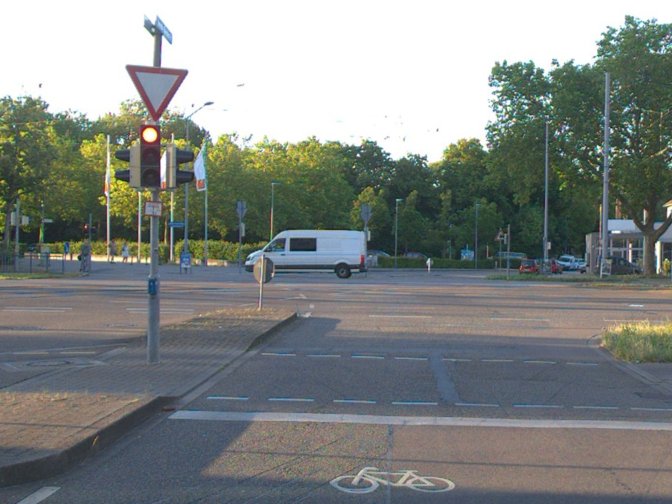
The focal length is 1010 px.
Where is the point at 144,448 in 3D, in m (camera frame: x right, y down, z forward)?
(-1.55, 1.53, 8.47)

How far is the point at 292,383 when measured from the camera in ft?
41.4

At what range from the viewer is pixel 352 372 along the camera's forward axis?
1382 centimetres

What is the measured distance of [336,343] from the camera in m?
17.9

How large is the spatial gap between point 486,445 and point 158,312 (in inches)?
685

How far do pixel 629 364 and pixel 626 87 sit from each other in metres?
49.4

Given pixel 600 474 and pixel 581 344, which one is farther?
pixel 581 344

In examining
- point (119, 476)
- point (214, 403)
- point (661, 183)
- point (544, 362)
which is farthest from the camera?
point (661, 183)

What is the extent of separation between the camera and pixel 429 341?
736 inches

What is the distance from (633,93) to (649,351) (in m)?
49.5

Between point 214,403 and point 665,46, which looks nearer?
point 214,403

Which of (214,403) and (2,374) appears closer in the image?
(214,403)

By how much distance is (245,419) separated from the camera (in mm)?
9892

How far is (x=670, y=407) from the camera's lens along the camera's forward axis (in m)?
11.1

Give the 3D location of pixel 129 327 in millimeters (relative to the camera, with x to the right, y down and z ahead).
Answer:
(-4236, 1483, 21386)

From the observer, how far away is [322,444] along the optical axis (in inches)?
337

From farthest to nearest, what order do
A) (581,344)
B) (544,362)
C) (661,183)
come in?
(661,183) → (581,344) → (544,362)

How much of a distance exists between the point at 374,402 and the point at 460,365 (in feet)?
13.1

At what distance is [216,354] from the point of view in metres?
15.6

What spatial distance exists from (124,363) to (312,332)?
5853 mm

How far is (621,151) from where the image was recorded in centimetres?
7330

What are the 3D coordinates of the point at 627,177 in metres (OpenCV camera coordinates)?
(18.01, -4.43, 61.04)

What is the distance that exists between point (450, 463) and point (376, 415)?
232 centimetres
